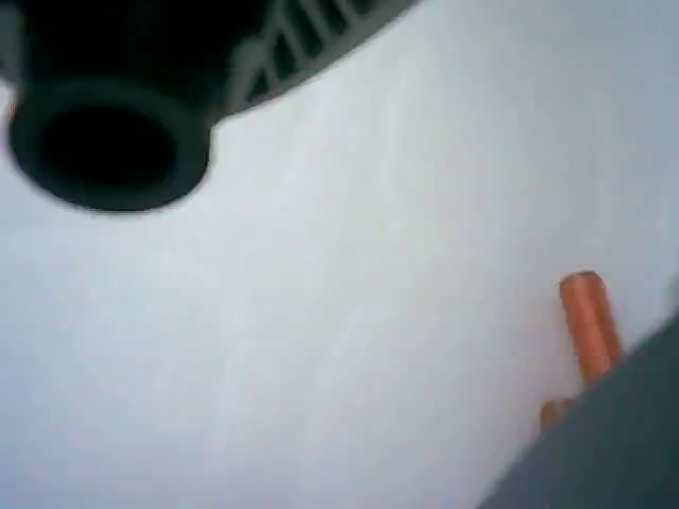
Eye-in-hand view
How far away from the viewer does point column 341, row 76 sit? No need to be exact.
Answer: About 20cm
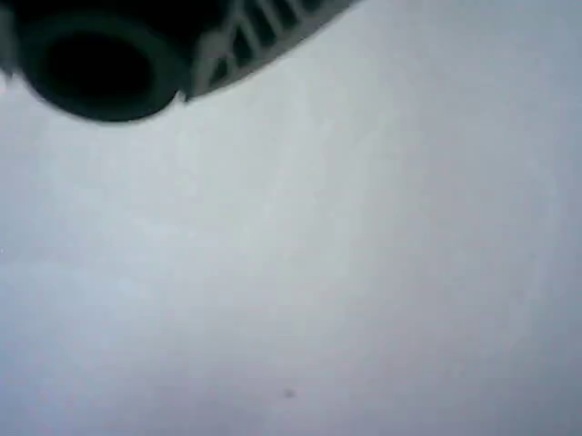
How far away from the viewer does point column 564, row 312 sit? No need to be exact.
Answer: About 23cm
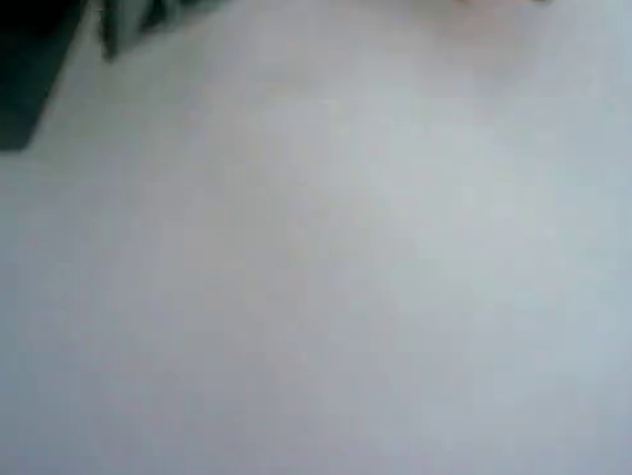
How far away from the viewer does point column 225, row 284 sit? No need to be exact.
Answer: About 16cm
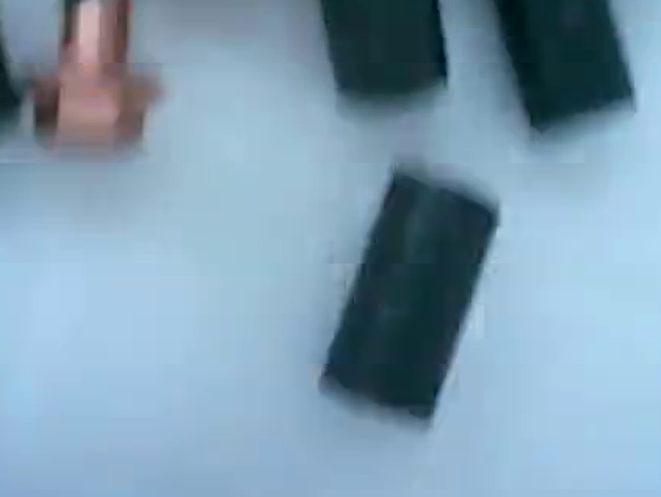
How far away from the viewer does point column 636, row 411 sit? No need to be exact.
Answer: About 25cm
